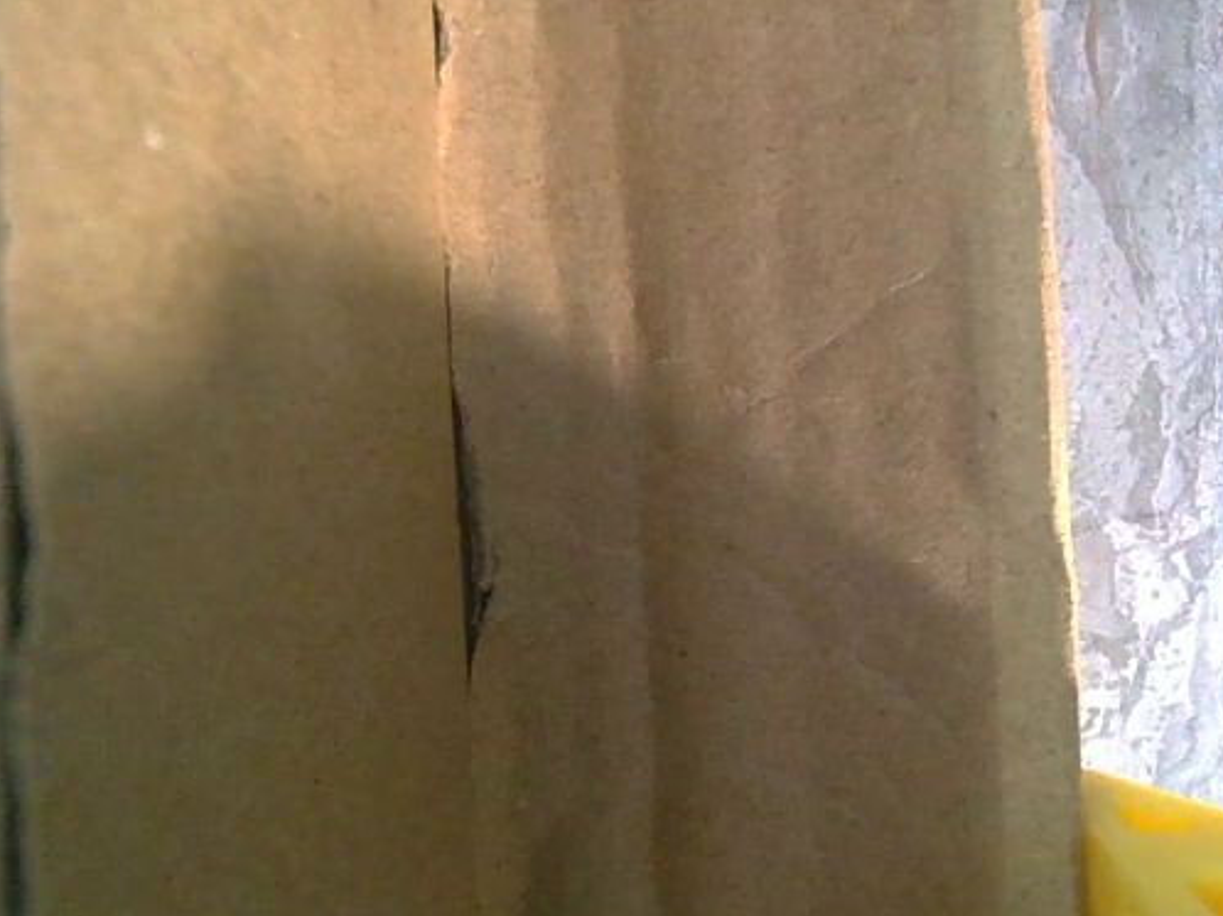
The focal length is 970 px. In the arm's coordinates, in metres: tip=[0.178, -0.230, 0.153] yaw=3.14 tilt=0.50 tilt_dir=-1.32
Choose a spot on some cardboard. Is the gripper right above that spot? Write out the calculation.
Cardboard: at (742, 794)
Where the gripper would land: (772, 828)
Offset right in the picture ≈ 0.001 m
Offset up in the picture ≈ 0.010 m
Picture right, in the arm's axes = (cos(yaw), sin(yaw)) = (cos(3.14), sin(3.14)) = (-1.000, 0.002)
Picture up, in the arm's axes = (-sin(yaw), cos(yaw)) = (-0.002, -1.000)
Move = offset right * picture right + offset up * picture up = 0.001 * (-1.000, 0.002) + 0.010 * (-0.002, -1.000) = (-0.001, -0.010) m
New position = tip + move = (0.178, -0.230) + (-0.001, -0.010) = (0.177, -0.240) m
Distance to move = sqrt((-0.001)^2 + (-0.010)^2) = 0.010 m
Lined up (within 0.02 m)? 0.010 < 0.02, so yes
